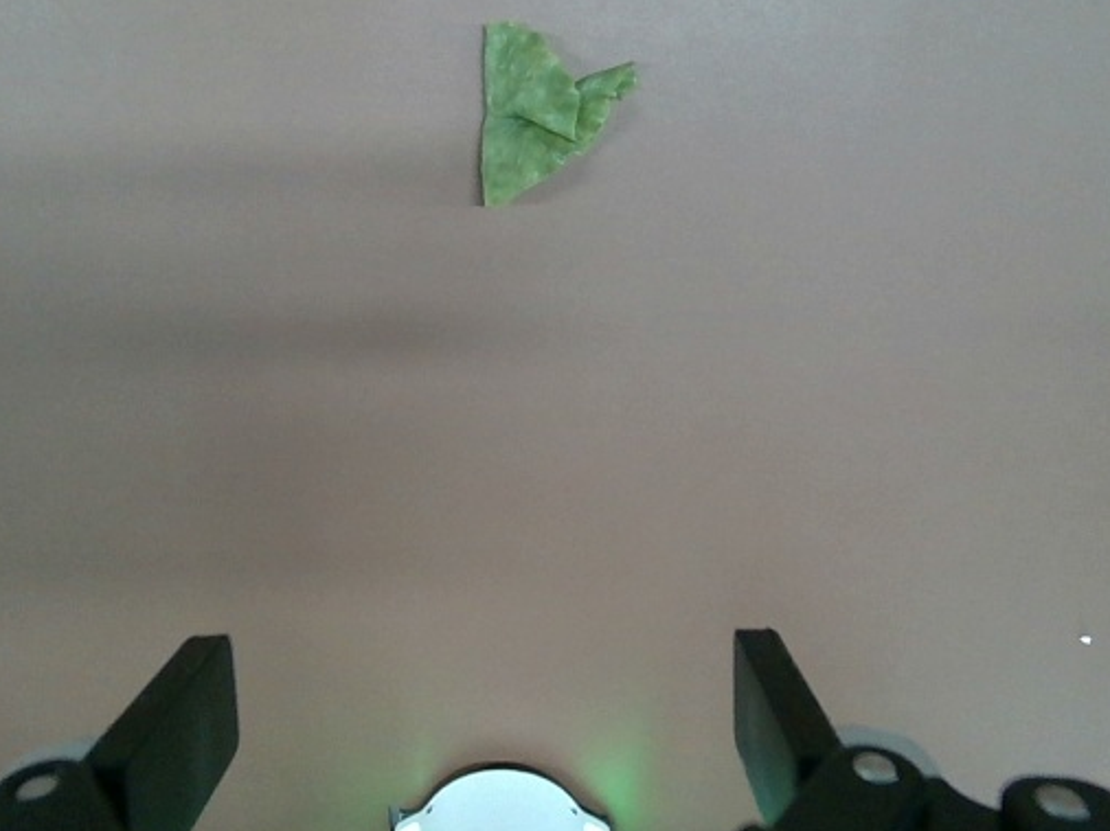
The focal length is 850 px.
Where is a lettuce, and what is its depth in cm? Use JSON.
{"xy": [542, 112], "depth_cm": 54.0}
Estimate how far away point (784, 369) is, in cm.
60.9
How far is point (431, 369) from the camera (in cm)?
60.7
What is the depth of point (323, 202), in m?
0.571
